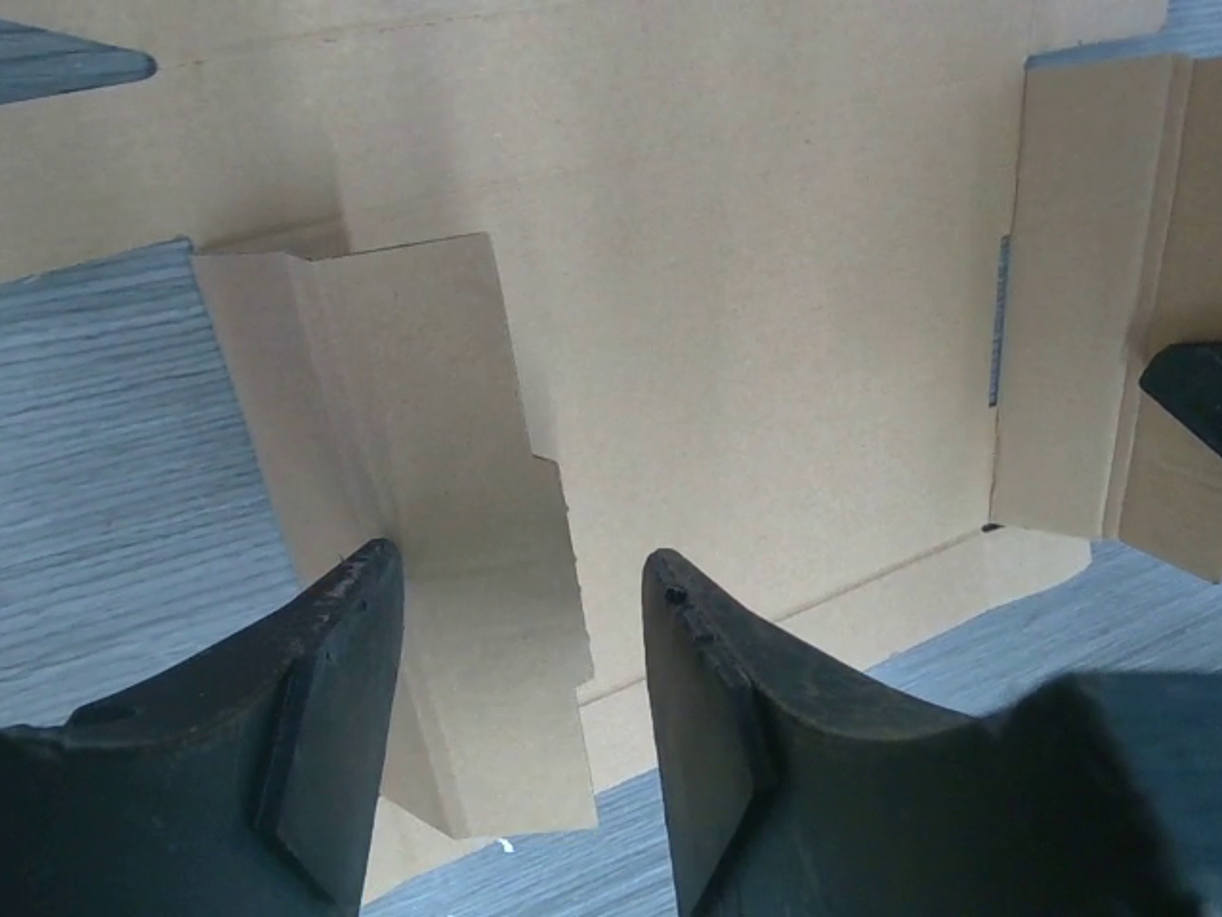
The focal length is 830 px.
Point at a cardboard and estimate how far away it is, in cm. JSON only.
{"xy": [1171, 142], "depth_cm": 18.8}
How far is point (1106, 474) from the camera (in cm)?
22.3
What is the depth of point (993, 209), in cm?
21.5
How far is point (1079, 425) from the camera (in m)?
0.224
